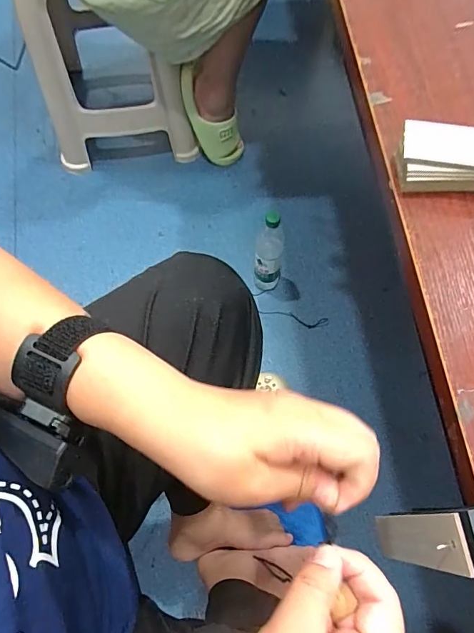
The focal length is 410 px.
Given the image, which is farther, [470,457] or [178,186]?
[178,186]

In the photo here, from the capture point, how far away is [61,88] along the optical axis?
48.21 inches

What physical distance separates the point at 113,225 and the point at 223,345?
0.933 metres

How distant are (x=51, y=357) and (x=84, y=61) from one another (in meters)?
1.553

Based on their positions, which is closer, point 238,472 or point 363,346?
point 238,472

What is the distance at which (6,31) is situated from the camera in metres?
1.168

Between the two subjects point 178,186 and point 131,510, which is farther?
point 178,186

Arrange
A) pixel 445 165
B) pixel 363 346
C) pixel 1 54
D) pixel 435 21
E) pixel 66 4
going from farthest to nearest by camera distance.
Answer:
pixel 66 4, pixel 1 54, pixel 363 346, pixel 435 21, pixel 445 165

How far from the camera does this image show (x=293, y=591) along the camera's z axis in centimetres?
16.5

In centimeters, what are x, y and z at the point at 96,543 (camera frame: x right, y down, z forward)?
(-11.1, 18.2, 28.6)

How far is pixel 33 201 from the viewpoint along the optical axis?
4.201 ft

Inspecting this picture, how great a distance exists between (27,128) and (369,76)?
129.7cm

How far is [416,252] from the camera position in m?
0.286

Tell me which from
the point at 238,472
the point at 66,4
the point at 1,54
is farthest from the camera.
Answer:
the point at 66,4

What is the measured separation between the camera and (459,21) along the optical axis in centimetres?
40.1

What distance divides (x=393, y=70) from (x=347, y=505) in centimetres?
34.0

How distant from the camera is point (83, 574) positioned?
25.1 cm

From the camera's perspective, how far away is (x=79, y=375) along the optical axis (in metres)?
0.228

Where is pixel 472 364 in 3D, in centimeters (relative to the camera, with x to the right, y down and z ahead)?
(14.3, 3.4, 24.3)

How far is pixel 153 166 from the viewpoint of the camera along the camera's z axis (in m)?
1.341

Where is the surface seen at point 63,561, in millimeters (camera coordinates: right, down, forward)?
(-115, 164, 236)

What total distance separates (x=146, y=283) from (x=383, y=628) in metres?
0.343

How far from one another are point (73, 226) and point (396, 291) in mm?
897
